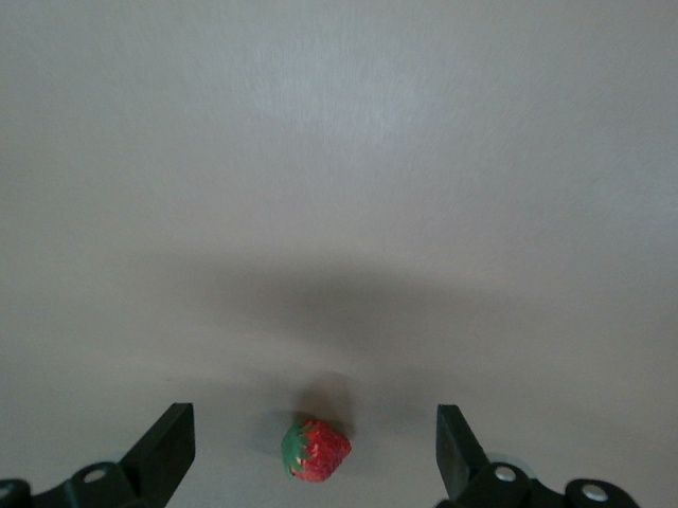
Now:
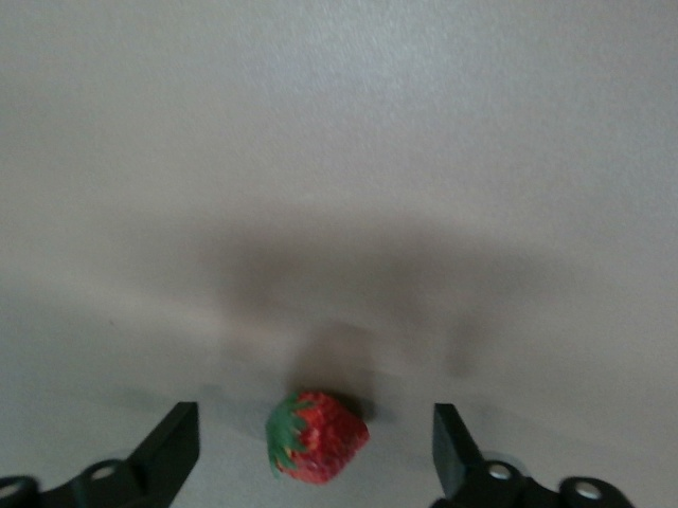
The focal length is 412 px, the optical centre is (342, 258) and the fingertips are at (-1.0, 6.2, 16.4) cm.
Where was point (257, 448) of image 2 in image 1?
[272, 462]
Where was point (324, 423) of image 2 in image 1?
[321, 440]
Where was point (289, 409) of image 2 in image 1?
[298, 432]
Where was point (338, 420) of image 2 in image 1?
[330, 437]
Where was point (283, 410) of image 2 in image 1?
[293, 433]
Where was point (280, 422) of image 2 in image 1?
[292, 441]
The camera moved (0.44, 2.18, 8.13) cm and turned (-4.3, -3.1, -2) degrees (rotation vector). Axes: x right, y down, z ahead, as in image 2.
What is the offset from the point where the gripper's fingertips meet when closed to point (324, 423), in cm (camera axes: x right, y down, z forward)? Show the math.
In image 1: (321, 440)
Lens distortion: small
Corrected for the turn = (321, 440) rotated by (4.3, 3.1, 2) degrees = (338, 403)
Disparity in y = 403 - 423 = -20 px
Pixels from centre = 403 - 258 = 145 px
Depth = (focal length * move down - pixels from centre * move ahead) / disparity = (412 * 2.18 - 145 * 8.13) / (-20) = (898.16 - 1178.85) / (-20) = -280.69 / (-20) = 14.0 cm
Right of the camera = (x - centre x) * depth / focal length = (324 - 342) * 14.0 / 412 = -0.6 cm
Down from the camera = (y - centre y) * depth / focal length = (423 - 258) * 14.0 / 412 = 5.6 cm
From the fingertips = (right, down, depth) - fingertips = (-0.6, 5.6, 14.0) - (-1.0, 6.2, 16.4) = (0.4, -0.6, -2.4) cm
Between the fingers? yes
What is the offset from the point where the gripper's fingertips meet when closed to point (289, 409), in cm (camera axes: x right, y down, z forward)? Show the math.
In image 1: (298, 432)
Lens distortion: small
Corrected for the turn = (298, 432) rotated by (4.3, 3.1, 2) degrees = (316, 395)
Disparity in x = 316 - 289 = 27 px
Pixels from centre = 316 - 342 = -26 px
Depth = (focal length * move right - pixels from centre * move ahead) / disparity = (412 * 0.44 - (-26) * 8.13) / 27 = (181.28 - (-211.38)) / 27 = 392.66 / 27 = 14.5 cm
Right of the camera = (x - centre x) * depth / focal length = (289 - 342) * 14.5 / 412 = -1.9 cm
Down from the camera = (y - centre y) * depth / focal length = (409 - 258) * 14.5 / 412 = 5.3 cm
From the fingertips = (right, down, depth) - fingertips = (-1.9, 5.3, 14.5) - (-1.0, 6.2, 16.4) = (-0.9, -0.9, -1.9) cm
Between the fingers? maybe
